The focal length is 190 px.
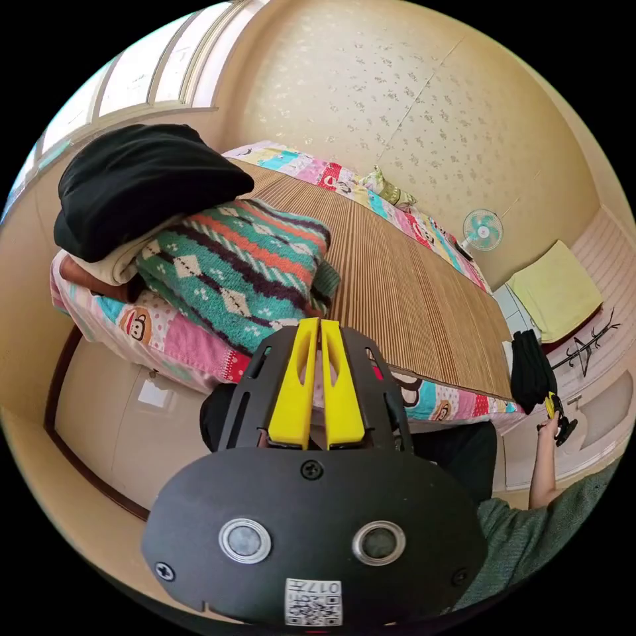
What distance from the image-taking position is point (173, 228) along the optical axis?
22.2 centimetres

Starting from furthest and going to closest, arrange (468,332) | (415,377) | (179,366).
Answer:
(468,332)
(415,377)
(179,366)

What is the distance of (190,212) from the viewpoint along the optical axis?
0.27m

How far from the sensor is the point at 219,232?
0.846ft

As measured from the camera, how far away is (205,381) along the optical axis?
31.0 centimetres

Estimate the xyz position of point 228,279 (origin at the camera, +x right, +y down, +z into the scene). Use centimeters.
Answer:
(-12.4, -6.1, 23.1)

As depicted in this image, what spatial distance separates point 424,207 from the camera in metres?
1.41

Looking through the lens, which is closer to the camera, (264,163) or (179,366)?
(179,366)

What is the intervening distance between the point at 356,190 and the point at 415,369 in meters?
1.15

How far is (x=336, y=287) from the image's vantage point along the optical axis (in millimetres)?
424

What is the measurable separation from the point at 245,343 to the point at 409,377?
1.205 ft

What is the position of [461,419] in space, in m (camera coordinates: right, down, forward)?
(0.436, 0.290, 0.432)

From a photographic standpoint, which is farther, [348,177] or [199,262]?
[348,177]

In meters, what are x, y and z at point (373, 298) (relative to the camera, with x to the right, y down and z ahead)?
(0.145, -0.070, 0.491)

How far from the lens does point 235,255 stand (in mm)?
249

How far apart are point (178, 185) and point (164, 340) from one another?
25.7cm

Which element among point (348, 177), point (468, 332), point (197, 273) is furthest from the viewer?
point (348, 177)

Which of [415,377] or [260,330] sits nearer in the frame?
[260,330]

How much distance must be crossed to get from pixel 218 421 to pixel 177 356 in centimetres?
13.1

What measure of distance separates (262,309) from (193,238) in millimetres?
157

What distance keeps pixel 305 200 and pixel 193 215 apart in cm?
53.8

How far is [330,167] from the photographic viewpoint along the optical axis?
3.660 ft

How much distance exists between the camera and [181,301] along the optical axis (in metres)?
0.25
